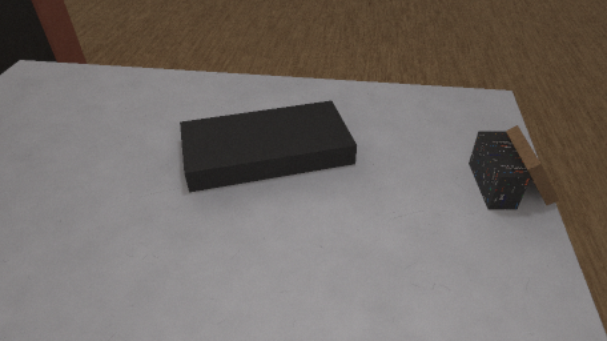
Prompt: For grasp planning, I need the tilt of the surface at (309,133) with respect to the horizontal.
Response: 0°

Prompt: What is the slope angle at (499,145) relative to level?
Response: 0°

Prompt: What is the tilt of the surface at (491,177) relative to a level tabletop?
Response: 89°

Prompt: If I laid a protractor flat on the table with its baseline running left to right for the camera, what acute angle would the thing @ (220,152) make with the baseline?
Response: 14°

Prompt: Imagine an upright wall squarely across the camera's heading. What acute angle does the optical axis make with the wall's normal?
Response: 40°

